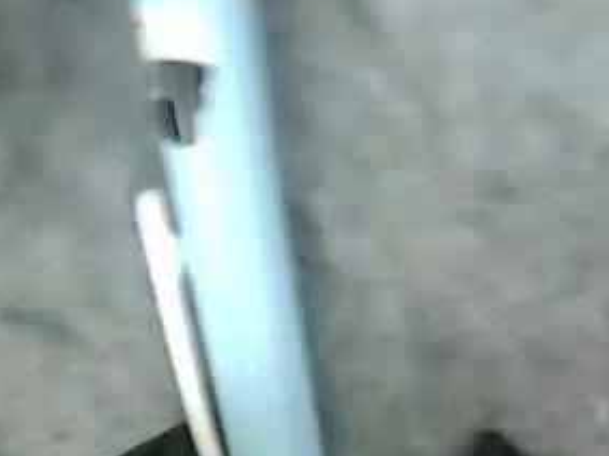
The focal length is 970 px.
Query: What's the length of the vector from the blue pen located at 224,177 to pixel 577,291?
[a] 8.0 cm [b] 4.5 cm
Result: [b]
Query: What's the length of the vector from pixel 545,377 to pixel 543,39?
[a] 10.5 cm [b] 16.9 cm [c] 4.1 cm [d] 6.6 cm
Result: [c]
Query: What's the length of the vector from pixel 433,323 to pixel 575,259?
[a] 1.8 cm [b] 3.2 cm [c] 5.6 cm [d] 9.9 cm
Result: [a]
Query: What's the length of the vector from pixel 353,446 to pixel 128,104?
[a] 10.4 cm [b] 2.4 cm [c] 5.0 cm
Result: [c]
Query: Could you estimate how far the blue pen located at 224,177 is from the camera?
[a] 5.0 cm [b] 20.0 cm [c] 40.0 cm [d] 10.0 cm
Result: [d]
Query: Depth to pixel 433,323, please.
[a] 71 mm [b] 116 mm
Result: [b]
